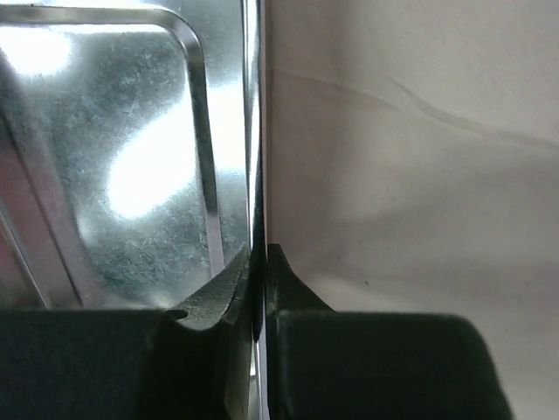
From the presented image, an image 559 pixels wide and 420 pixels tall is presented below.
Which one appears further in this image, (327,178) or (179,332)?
(327,178)

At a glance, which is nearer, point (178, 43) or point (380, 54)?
point (380, 54)

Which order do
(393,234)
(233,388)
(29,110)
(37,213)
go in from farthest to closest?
(37,213)
(29,110)
(393,234)
(233,388)

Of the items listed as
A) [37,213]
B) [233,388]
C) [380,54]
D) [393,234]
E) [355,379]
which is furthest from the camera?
[37,213]

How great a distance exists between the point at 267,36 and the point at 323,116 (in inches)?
1.21

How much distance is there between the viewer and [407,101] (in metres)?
0.096

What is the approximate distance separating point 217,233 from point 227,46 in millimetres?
83

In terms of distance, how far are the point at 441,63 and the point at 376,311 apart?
9.5cm

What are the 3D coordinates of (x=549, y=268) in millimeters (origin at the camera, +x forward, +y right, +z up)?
(98, 79, -17)

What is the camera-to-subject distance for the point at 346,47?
3.81 inches

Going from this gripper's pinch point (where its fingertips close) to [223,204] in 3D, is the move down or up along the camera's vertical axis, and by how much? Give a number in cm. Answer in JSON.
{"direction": "up", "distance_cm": 2.1}

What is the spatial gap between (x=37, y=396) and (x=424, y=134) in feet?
0.329

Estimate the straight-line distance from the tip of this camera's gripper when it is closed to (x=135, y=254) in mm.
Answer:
76

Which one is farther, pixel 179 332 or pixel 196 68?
pixel 196 68

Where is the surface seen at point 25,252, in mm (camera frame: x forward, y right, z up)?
(186, -139, -25)

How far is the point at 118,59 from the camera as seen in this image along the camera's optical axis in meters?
0.132

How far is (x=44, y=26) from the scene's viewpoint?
13.1 cm

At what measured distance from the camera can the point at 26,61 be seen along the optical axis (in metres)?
0.139

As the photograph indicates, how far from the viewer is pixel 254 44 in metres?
0.110

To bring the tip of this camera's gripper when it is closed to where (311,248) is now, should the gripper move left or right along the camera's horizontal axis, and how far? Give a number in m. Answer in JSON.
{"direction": "right", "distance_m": 0.021}

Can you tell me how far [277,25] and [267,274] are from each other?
77 mm

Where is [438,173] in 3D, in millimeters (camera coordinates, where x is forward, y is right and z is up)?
(101, 48, 10)

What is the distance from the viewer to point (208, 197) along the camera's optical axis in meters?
0.155

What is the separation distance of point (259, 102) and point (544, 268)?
10.3cm

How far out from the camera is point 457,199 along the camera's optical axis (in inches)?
4.00

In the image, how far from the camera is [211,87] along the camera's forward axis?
12.9cm

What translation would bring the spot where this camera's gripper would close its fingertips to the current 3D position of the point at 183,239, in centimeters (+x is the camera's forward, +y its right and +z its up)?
(2.1, -4.0, 0.4)
